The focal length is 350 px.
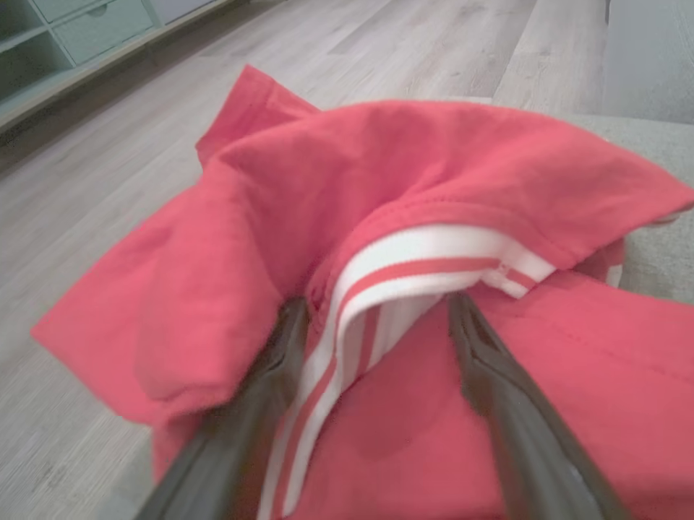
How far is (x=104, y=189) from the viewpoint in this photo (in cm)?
109.3

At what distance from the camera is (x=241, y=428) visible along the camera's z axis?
0.222ft

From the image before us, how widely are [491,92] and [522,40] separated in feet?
1.33

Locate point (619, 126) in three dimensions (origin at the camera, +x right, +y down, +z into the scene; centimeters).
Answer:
(17.8, -8.8, 21.6)

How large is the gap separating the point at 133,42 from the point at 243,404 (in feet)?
6.40

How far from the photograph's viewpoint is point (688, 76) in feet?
1.06

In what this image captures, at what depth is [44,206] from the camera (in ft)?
3.65

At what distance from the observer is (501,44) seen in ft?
4.05

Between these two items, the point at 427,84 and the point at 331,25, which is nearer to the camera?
the point at 427,84

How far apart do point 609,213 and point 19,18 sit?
6.245 ft

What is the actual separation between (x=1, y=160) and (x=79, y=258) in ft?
3.31

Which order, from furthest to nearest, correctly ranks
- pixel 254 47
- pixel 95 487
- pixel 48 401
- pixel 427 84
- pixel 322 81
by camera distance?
pixel 254 47 → pixel 322 81 → pixel 427 84 → pixel 48 401 → pixel 95 487

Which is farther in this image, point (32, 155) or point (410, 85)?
point (32, 155)

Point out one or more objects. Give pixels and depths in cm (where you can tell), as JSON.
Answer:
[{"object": "wooden floor", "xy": [23, 216], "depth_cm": 110.0}, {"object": "red garment", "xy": [419, 167]}]

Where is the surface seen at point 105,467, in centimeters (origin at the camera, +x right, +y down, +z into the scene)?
(-36.1, 31.2, 53.0)

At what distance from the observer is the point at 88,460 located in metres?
0.54

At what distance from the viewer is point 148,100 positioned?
153.1 cm

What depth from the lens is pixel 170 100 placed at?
4.861ft
